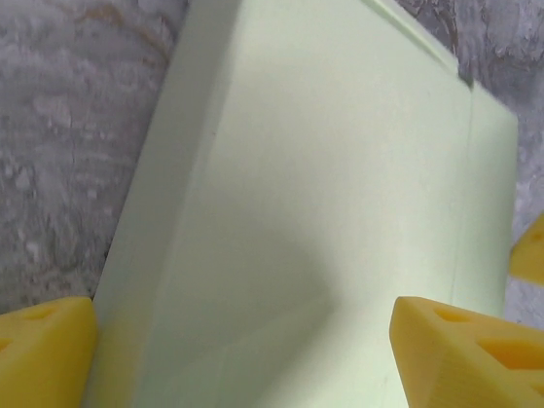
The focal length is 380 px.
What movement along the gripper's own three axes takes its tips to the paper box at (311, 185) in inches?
right 0.7 inches, up 1.0 inches, forward 0.9 inches

